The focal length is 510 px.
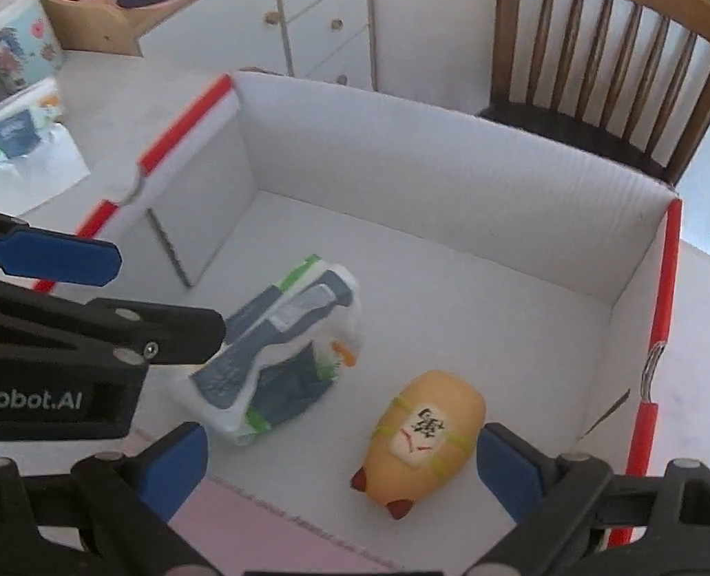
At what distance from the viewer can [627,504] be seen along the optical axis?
0.258 feet

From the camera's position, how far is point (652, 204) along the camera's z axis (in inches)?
9.23

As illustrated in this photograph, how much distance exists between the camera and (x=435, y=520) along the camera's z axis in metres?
0.248

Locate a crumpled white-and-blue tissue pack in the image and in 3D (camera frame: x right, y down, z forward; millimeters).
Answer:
(280, 351), at (-36, 30, 243)

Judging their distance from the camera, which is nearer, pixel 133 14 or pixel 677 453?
pixel 677 453

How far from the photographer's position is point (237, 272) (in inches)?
13.60

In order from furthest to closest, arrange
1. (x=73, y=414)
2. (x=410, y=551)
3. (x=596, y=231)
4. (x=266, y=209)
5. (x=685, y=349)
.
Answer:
(x=266, y=209) → (x=685, y=349) → (x=596, y=231) → (x=410, y=551) → (x=73, y=414)

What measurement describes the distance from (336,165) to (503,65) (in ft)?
2.422

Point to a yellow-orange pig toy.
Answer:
(425, 433)

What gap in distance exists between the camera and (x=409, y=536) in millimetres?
244

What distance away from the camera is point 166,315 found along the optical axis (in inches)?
5.60

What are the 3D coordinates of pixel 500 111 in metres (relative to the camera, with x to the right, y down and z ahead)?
(0.289, -0.351, 0.949)

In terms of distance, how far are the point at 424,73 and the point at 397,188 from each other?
34.91 inches

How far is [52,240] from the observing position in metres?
0.163

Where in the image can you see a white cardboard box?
(425,172)

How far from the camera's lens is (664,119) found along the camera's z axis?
793mm

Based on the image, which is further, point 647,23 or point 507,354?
point 647,23

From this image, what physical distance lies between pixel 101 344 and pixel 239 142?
0.266 m

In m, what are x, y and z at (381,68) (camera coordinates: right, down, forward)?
(0.065, -0.522, 1.142)

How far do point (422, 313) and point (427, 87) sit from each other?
0.939 m
